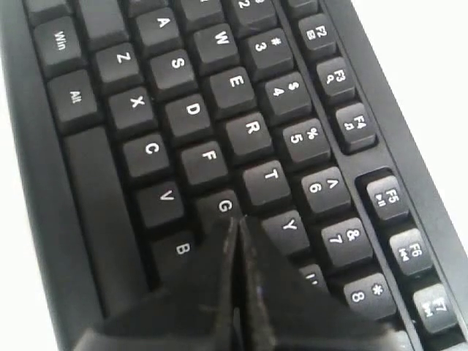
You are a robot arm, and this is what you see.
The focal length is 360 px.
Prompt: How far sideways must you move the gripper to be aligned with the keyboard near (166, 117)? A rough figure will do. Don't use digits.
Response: Twenty-six millimetres left.

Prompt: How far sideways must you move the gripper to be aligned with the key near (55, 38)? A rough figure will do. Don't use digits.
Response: Seventy millimetres left.

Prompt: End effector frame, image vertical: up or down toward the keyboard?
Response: Up.

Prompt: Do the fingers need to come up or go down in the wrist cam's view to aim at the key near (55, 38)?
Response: Up.

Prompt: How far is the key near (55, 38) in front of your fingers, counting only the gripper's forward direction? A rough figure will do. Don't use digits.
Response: Forty-nine millimetres.

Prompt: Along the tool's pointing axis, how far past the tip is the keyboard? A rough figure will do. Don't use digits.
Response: Thirty-one millimetres.

